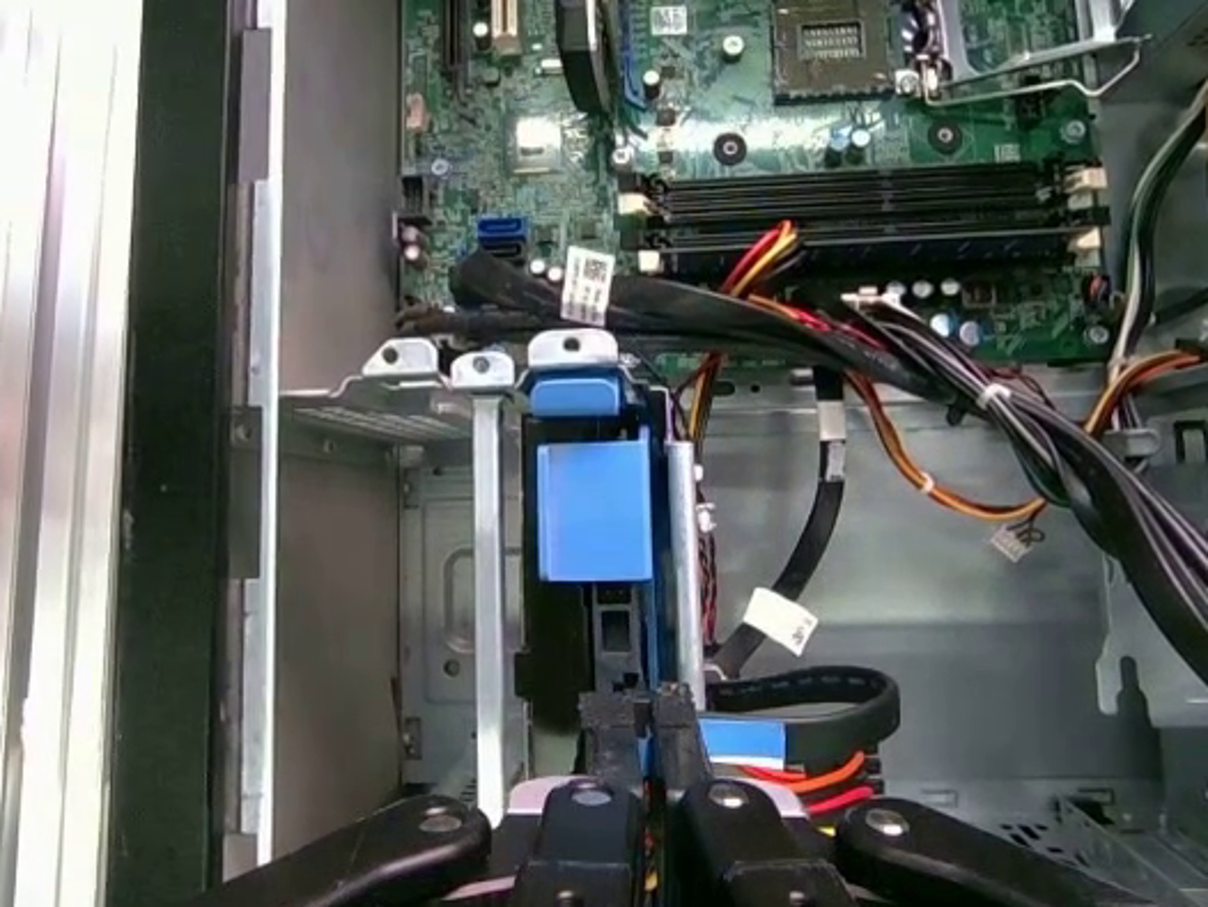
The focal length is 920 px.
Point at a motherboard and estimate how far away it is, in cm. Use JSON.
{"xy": [667, 24], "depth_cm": 33.1}
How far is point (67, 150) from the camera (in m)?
0.37
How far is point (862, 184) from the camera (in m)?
0.31
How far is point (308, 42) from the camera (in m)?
0.24
